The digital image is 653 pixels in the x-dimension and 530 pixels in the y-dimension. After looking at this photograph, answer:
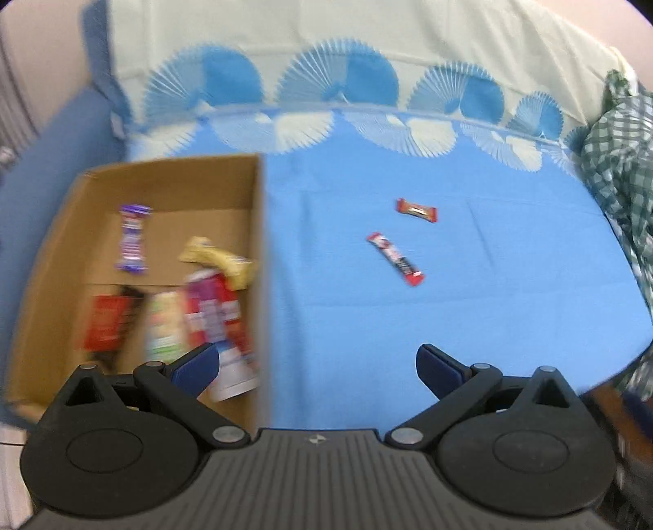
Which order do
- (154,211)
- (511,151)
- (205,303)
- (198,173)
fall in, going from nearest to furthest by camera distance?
(205,303)
(198,173)
(154,211)
(511,151)

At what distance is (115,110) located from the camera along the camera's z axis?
47.1 centimetres

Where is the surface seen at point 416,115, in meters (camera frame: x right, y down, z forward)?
(0.228, -0.370, 0.624)

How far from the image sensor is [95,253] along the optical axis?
369mm

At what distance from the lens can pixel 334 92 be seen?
57.4 centimetres

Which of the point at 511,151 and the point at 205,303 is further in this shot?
the point at 511,151

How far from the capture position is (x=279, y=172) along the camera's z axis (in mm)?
521

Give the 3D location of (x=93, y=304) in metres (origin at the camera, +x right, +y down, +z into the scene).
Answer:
(-0.286, 0.041, 0.305)

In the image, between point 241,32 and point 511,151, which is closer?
point 241,32

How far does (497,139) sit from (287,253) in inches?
25.02

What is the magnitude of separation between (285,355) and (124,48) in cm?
67.4

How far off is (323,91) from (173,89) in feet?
1.065

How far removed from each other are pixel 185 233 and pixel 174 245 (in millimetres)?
25

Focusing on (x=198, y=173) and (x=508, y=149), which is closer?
(x=198, y=173)

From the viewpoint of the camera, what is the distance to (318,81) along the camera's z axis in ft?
1.805

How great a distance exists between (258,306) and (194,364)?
0.467 feet

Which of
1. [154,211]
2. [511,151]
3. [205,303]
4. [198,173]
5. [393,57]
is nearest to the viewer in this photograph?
[205,303]

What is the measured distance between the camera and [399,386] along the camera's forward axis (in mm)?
343

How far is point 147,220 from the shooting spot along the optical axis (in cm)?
41.2

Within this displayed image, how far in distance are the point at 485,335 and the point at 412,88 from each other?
0.545m

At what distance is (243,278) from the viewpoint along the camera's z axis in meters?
0.334

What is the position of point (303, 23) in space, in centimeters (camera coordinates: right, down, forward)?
(-3.1, -49.2, 44.8)

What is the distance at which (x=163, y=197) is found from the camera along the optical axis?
400 mm
